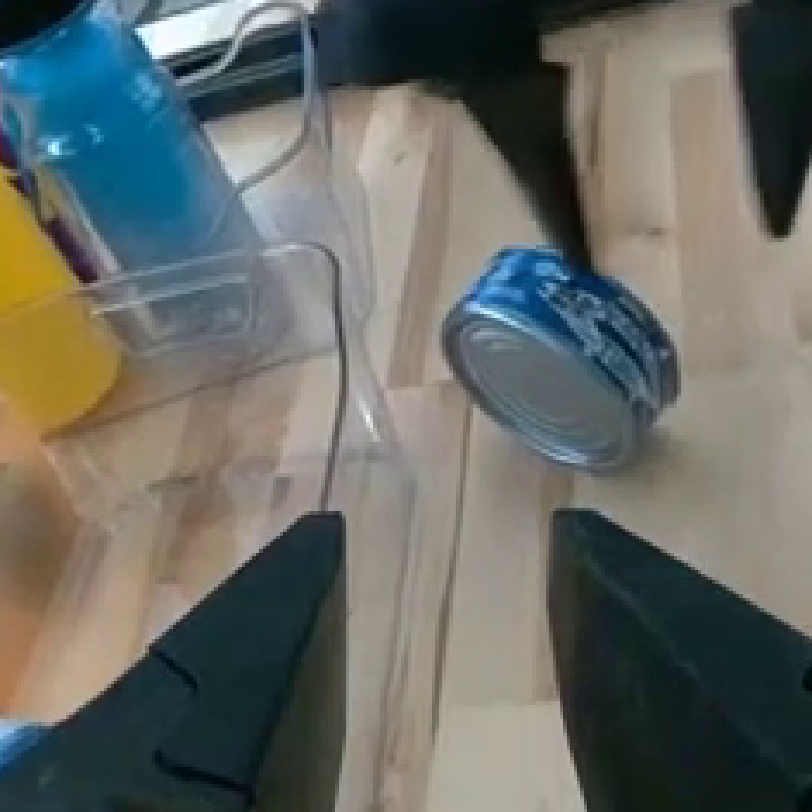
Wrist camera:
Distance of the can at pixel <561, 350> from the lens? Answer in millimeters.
373mm
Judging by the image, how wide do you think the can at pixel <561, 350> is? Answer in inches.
3.0in
